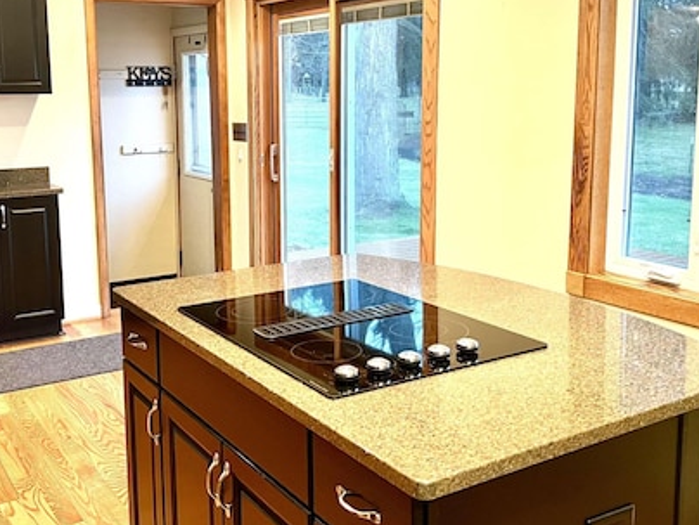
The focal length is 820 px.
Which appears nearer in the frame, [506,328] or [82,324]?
[506,328]

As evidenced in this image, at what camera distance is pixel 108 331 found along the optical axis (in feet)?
16.5

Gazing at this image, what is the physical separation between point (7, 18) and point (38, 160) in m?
0.87

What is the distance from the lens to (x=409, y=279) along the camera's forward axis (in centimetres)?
251

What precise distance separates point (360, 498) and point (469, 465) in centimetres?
23

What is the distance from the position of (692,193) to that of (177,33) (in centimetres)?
444

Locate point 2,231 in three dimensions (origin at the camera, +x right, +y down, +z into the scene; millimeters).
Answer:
(-1937, -174, 4501)

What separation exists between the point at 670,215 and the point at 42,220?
3.34 meters

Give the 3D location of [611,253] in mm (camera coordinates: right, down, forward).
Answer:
(988, -36, 3128)

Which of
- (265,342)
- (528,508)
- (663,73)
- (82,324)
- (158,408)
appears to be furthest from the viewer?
(82,324)

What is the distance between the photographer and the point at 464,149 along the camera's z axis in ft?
11.9

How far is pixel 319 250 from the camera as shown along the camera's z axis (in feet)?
16.6

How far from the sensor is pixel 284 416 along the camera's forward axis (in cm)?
162

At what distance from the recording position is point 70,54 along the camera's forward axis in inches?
192

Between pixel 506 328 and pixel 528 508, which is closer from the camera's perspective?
pixel 528 508

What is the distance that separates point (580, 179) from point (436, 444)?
6.46ft

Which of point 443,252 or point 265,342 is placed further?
point 443,252

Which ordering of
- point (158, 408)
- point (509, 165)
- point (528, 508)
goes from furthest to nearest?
point (509, 165), point (158, 408), point (528, 508)

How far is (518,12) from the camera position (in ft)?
10.7

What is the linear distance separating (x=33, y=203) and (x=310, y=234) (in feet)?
5.40

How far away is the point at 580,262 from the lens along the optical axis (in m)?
3.14

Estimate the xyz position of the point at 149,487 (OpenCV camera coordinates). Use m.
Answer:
(-0.57, 0.64, 2.37)

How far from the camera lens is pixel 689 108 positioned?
2804 millimetres
